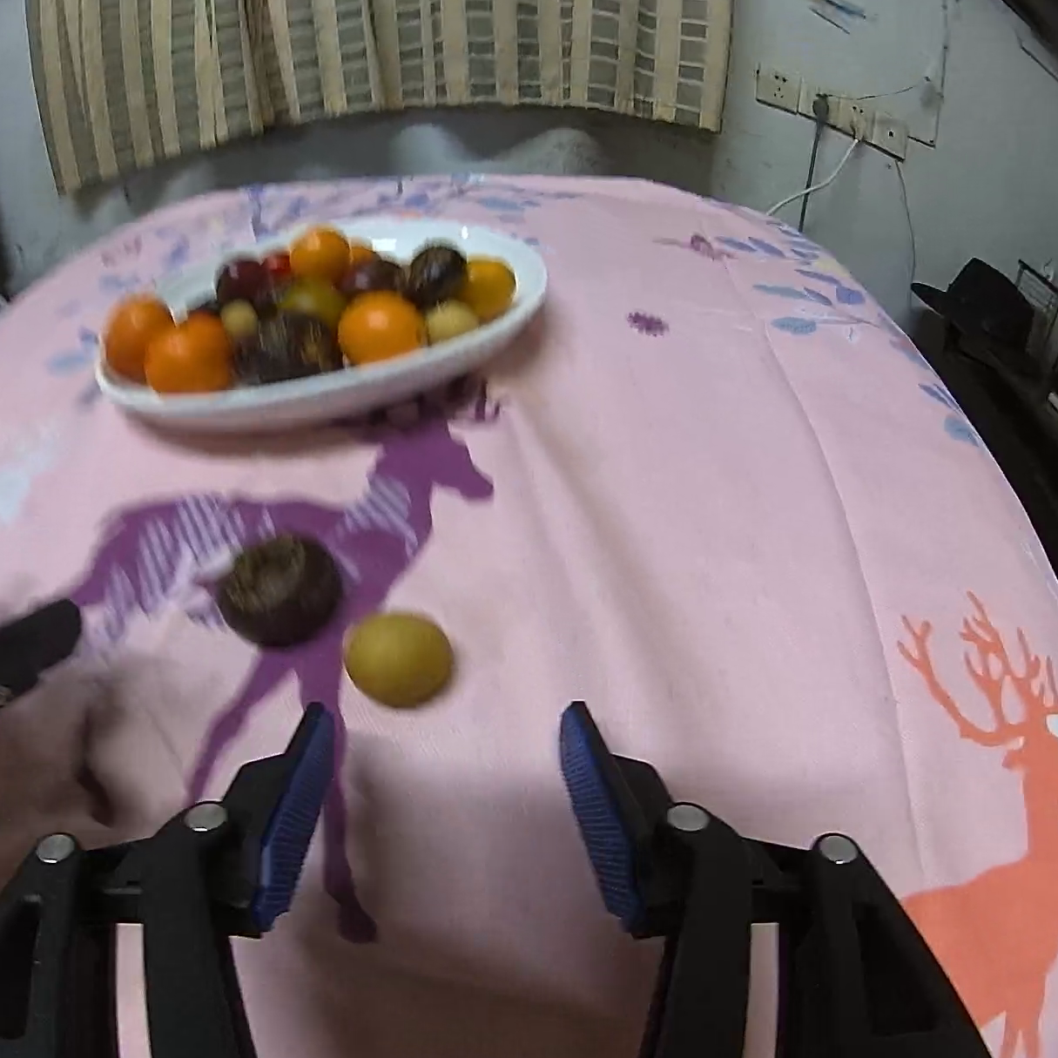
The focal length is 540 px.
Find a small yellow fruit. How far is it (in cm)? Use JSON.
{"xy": [400, 656], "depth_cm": 13.4}
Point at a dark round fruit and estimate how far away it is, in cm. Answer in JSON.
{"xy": [283, 589], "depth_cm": 14.8}
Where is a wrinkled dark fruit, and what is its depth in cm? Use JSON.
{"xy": [438, 266], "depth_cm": 21.5}
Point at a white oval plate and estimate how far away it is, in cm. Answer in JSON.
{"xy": [347, 393], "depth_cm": 19.0}
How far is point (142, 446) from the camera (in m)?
0.224
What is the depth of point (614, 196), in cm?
45.3
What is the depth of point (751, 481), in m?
0.188
